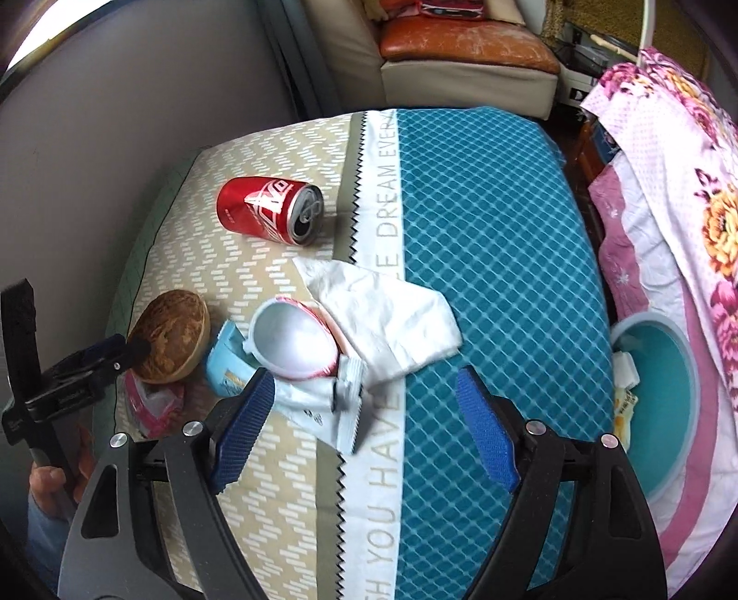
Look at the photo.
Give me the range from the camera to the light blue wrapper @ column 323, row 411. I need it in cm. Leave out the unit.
16.6
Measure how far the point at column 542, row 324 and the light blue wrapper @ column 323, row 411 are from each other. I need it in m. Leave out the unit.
0.173
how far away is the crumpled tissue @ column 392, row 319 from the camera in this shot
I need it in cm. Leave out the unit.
21.0
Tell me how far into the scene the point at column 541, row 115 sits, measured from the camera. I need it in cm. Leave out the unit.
77.0
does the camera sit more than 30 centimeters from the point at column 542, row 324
no
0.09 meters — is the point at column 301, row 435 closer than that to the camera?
no
